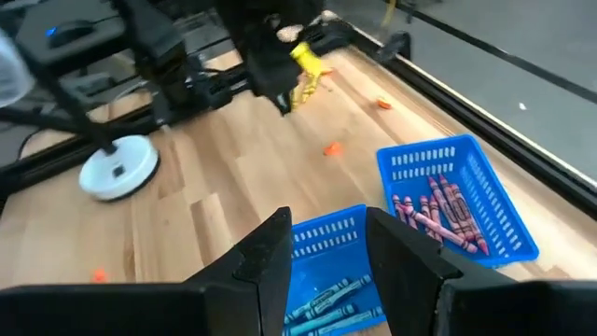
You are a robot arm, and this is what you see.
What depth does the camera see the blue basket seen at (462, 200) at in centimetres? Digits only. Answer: 35.3
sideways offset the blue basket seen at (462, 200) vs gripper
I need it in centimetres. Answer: right: 17.4
